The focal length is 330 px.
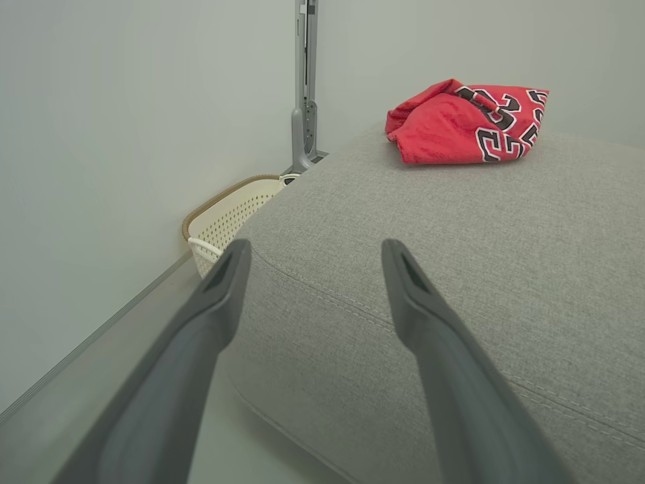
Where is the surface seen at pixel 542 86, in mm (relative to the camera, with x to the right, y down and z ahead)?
(496, -351, 739)

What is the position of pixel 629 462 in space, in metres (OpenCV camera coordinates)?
(0.183, 0.131, 0.195)

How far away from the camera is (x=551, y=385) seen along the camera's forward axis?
0.712 feet

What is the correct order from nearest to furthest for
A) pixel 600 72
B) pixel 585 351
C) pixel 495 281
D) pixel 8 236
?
1. pixel 585 351
2. pixel 495 281
3. pixel 8 236
4. pixel 600 72

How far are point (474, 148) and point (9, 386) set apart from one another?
2.192 ft

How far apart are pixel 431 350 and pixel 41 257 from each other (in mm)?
514

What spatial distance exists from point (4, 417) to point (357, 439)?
1.611ft

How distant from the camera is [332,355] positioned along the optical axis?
0.891ft

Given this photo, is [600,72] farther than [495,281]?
Yes

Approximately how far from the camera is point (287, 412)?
0.34 metres

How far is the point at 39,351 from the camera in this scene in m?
0.44

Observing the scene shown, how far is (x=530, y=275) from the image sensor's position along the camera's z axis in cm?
26.1

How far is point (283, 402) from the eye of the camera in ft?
1.09

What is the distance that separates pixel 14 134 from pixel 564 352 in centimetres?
55.6

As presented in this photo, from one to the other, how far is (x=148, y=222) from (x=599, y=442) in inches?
23.97

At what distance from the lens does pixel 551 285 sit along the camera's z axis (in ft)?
0.83

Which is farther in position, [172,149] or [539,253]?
[172,149]

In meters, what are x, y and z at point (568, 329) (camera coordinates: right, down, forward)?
(0.169, 0.060, 0.231)

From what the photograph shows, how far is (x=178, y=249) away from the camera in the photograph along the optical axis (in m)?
0.64

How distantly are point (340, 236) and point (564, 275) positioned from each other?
17.8 cm

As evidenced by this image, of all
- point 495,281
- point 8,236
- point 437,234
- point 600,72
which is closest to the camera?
point 495,281

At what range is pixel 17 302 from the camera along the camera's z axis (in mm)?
393

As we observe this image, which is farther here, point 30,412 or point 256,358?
point 30,412
